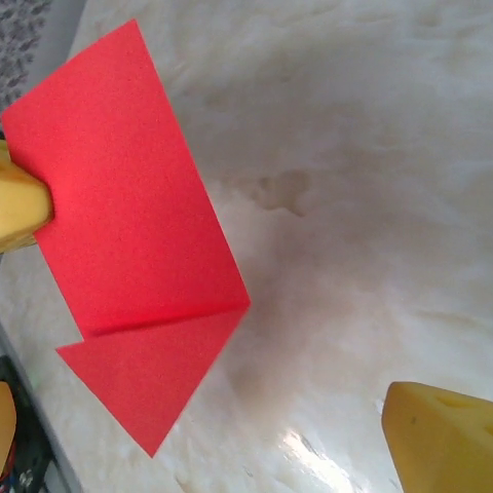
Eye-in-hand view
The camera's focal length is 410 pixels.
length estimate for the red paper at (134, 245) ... 5.5 inches
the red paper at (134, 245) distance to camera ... 5.9 inches
